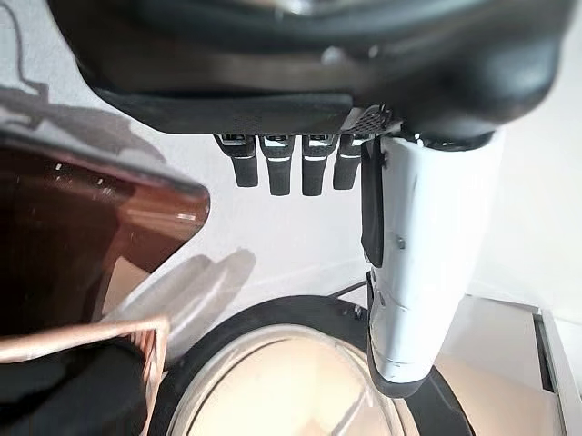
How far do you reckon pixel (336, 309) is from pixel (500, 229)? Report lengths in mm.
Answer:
1003 millimeters
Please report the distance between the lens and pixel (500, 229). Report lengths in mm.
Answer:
1139 millimeters
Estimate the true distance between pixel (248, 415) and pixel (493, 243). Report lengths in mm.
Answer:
1148 millimeters
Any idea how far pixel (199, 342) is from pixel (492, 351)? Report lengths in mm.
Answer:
860 millimeters
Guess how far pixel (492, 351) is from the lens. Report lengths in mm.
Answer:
863 millimeters
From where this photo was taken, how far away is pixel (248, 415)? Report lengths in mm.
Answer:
446 millimeters
